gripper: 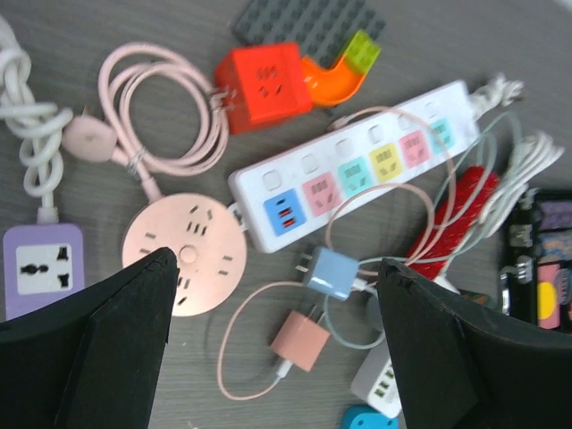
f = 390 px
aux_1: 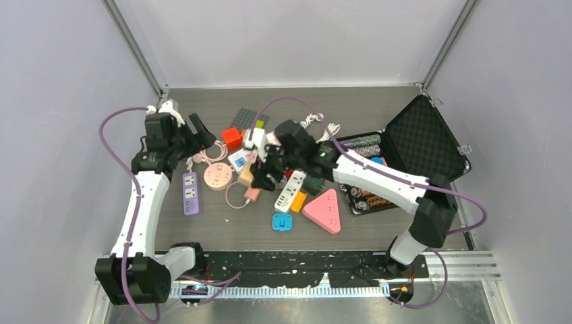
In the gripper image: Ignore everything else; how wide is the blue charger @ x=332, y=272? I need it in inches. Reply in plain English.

Around 1.9 inches across.

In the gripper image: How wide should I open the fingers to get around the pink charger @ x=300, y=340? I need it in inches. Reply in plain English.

Just about 1.8 inches.

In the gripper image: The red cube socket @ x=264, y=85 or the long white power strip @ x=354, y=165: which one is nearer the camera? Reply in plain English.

It's the red cube socket.

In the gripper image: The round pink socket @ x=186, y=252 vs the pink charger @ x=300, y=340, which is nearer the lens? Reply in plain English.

The round pink socket, I think.

